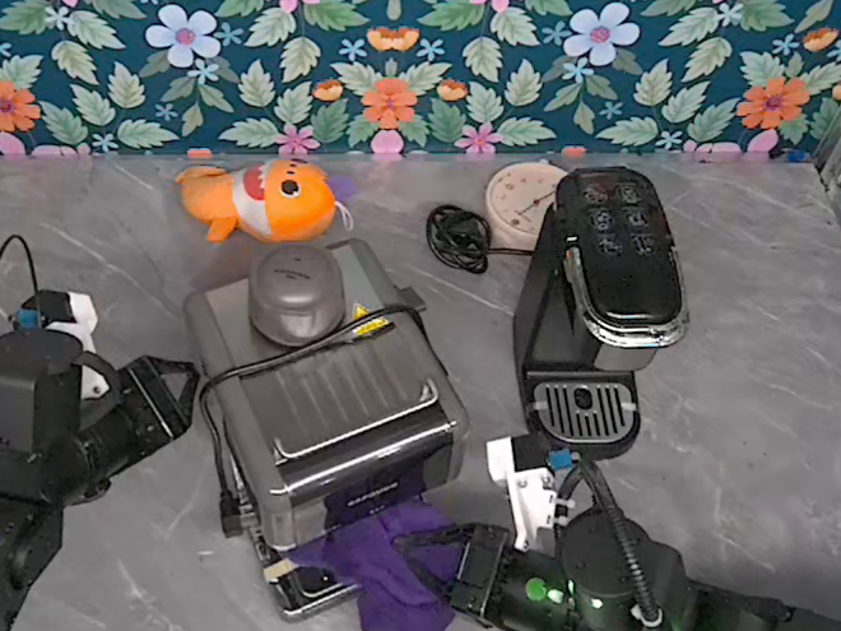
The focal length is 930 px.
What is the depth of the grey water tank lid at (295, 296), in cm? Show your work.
Edge pixels: (295, 242), (295, 349)
Real size ≈ 8.3 cm
Size in the image = 349 - 242 = 107 px
Distance = focal length * real size / size in the image = 930 * 8.3 / 107 = 72.1 cm
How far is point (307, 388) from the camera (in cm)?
70.4
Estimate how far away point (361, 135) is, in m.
1.244
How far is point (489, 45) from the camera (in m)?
1.131
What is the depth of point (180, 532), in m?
0.913
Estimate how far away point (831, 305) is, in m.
1.087
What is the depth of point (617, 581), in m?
0.576
